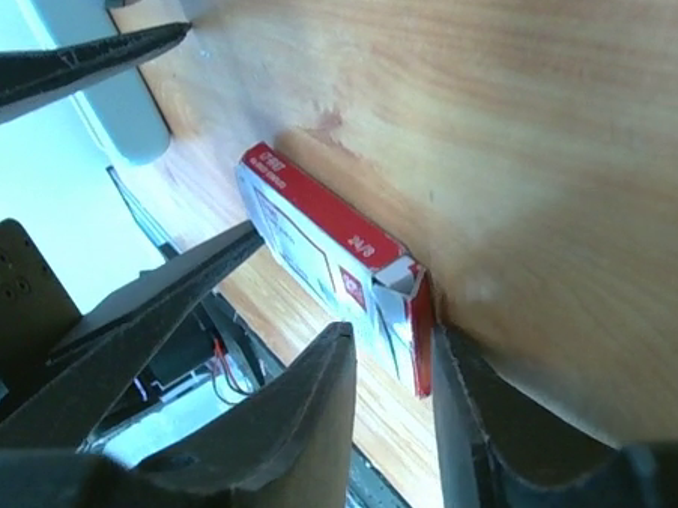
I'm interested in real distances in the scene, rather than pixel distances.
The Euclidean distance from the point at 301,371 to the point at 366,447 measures 21.5 cm.
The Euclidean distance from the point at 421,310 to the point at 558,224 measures 5.2 cm.
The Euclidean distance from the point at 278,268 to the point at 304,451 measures 19.2 cm.
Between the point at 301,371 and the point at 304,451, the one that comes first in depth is the point at 304,451.
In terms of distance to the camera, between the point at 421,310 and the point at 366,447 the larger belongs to the point at 366,447.
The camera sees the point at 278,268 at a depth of 26.9 cm.
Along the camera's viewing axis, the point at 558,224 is 9.1 cm out.
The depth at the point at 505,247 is 10.7 cm.
